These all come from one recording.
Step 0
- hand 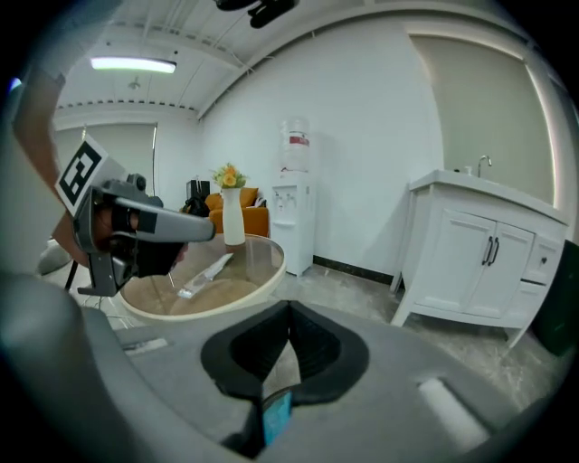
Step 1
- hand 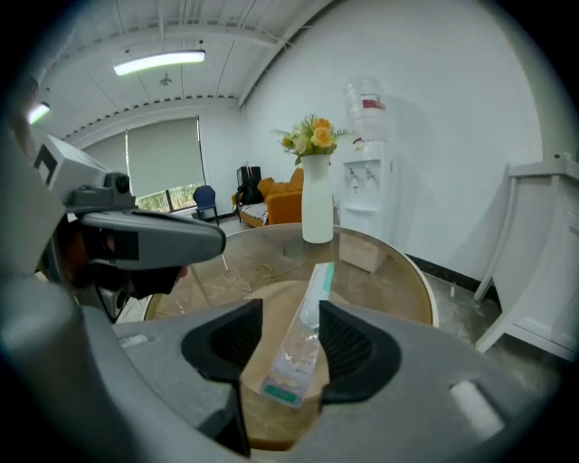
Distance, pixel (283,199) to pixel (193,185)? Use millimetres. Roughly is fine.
Roughly 2706mm in a straight line.

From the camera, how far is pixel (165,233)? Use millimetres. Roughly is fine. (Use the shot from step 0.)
It's roughly 97mm from the lens.

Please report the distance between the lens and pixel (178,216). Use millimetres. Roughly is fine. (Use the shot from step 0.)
Its depth is about 106mm.

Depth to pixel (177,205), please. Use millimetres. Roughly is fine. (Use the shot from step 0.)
Its depth is about 2568mm.

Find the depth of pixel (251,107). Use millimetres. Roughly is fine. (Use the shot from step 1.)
It's about 2244mm away.

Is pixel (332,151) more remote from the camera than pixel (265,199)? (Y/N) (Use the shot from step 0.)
N.

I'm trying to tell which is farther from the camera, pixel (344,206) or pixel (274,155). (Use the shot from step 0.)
Looks like pixel (274,155).

